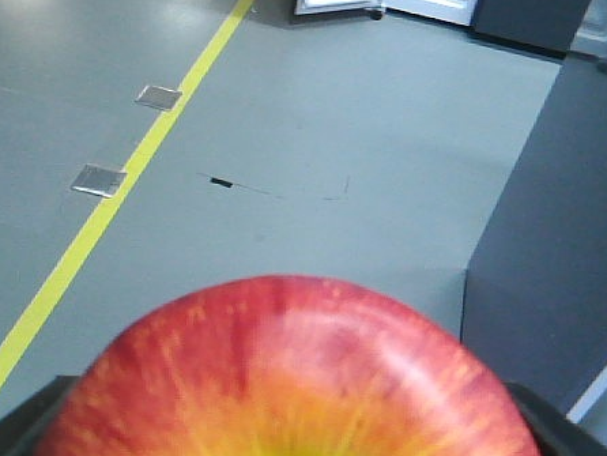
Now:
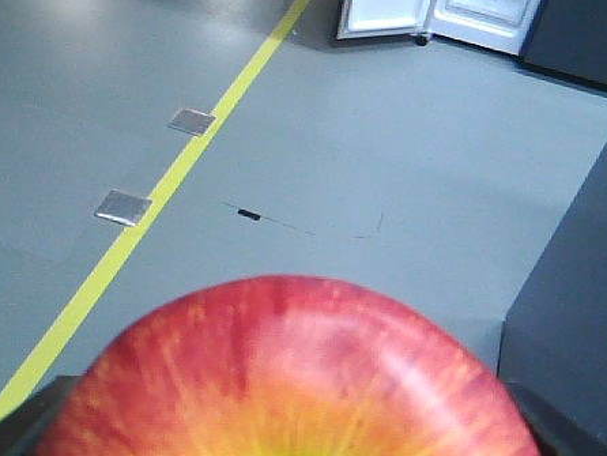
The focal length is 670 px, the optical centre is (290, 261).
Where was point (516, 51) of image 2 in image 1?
[466, 21]
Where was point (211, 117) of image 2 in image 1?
[178, 93]
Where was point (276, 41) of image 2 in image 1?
[237, 19]
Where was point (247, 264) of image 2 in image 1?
[222, 228]
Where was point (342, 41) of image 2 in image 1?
[300, 17]
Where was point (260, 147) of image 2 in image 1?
[227, 120]
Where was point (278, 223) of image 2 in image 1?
[250, 190]
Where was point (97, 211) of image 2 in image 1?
[73, 185]
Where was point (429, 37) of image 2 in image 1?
[383, 11]
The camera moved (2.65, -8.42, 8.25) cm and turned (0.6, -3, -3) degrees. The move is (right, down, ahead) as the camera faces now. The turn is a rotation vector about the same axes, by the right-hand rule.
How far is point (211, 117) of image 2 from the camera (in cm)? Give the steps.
In image 1: (178, 93)
Lens distortion: small
Without the rotation = (178, 93) rotated by (-0.6, 3, 3) degrees = (223, 97)
Parallax in y = 97 − 117 = -20 px
Pixels from centre = 97 − 261 = -164 px
Depth = (focal length × move down − pixels from centre × move ahead) ÷ parallax = (670 × (-8.42) − (-164) × 8.25) ÷ (-20) = (-5641.4 − (-1353)) ÷ (-20) = -4288.4 ÷ (-20) = 214.4 cm
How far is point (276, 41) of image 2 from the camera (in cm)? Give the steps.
In image 1: (237, 19)
Lens distortion: small
Without the rotation = (237, 19) rotated by (-0.6, 3, 3) degrees = (285, 26)
Parallax in y = 26 − 41 = -15 px
Pixels from centre = 26 − 261 = -235 px
Depth = (focal length × move down − pixels from centre × move ahead) ÷ parallax = (670 × (-8.42) − (-235) × 8.25) ÷ (-15) = (-5641.4 − (-1938.75)) ÷ (-15) = -3702.65 ÷ (-15) = 246.8 cm
